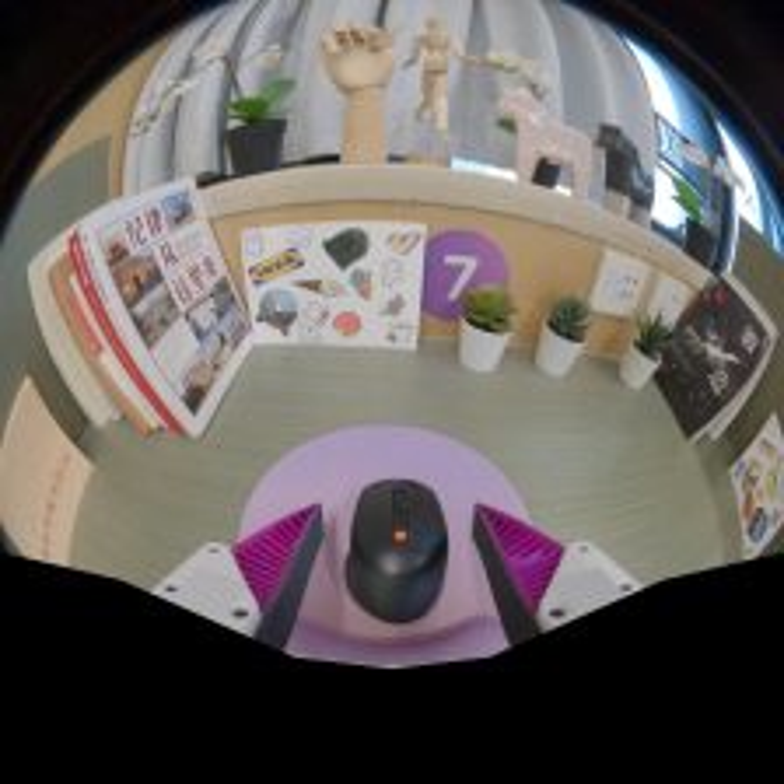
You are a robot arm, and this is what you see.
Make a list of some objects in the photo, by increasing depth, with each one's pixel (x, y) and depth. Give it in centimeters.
black computer mouse: [397, 554], 15.4 cm
round purple mouse pad: [327, 470], 25.0 cm
white wall socket: [621, 281], 29.8 cm
potted succulent: [488, 313], 30.7 cm
potted succulent: [642, 358], 30.8 cm
round purple mouse pad: [456, 264], 32.0 cm
potted succulent: [561, 337], 32.2 cm

